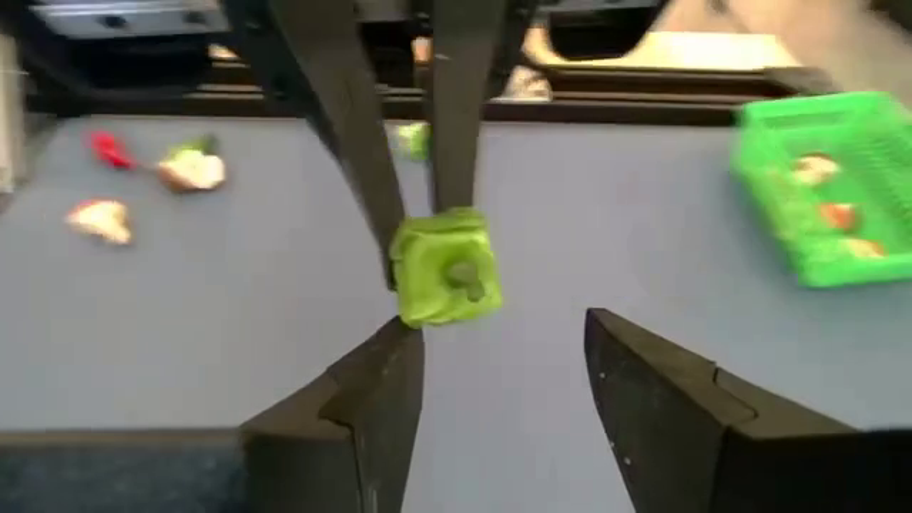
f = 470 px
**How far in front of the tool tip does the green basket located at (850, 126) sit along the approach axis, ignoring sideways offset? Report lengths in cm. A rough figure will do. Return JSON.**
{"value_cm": 29}

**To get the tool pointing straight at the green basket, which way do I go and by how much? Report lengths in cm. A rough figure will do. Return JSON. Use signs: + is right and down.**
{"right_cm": 31, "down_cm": -2}

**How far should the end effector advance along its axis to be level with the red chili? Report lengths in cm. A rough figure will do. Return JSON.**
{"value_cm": 29}

